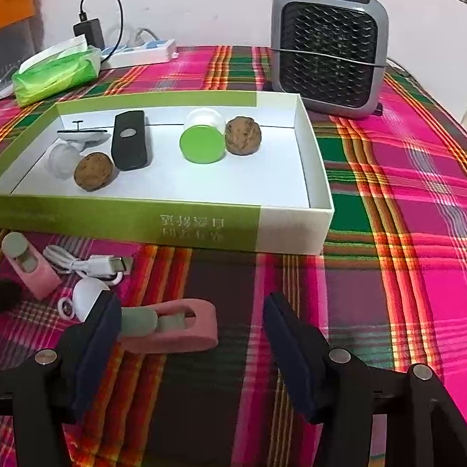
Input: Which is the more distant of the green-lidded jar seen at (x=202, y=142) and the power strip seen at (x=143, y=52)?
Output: the power strip
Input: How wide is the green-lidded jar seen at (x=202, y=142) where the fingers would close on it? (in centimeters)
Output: 3.1 centimeters
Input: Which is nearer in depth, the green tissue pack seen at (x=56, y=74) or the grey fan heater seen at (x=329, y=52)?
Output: The grey fan heater, I think.
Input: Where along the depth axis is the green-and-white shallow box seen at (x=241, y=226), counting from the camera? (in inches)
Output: 5.9 inches or so.
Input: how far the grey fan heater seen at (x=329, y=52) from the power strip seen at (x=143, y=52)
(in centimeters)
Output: They're about 31.4 centimeters apart.
